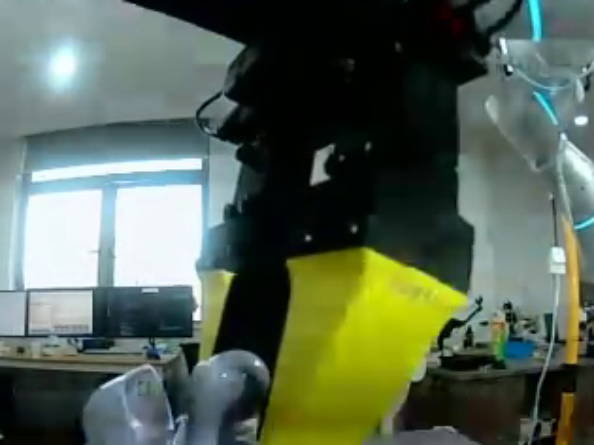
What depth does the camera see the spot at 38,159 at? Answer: ~2.896 m
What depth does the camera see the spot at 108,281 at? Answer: ~2.809 m
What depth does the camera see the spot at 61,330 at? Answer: ~2.236 m
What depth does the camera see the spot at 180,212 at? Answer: ~3.045 m
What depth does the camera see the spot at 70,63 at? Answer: ~2.187 m
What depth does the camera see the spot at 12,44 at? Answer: ~1.846 m
